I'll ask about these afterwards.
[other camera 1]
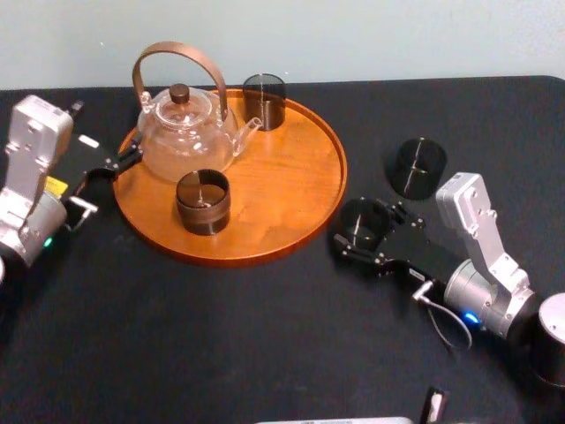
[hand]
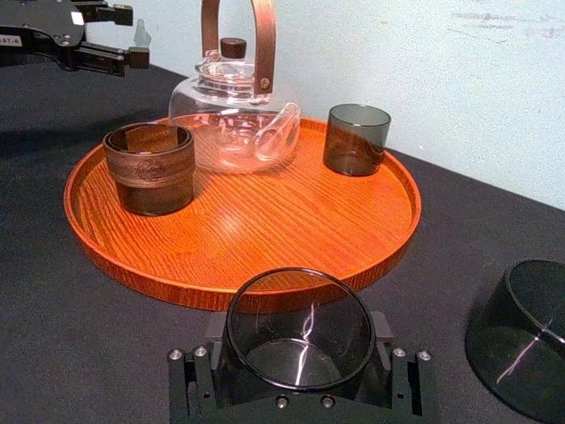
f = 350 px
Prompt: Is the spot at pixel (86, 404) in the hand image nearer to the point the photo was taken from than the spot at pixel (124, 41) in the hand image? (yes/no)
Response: Yes

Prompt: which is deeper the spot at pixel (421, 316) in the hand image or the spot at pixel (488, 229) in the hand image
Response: The spot at pixel (488, 229) in the hand image

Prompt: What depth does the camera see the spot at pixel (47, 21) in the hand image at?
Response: 12.2 inches

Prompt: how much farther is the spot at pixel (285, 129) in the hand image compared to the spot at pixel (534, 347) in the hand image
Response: 6.9 inches

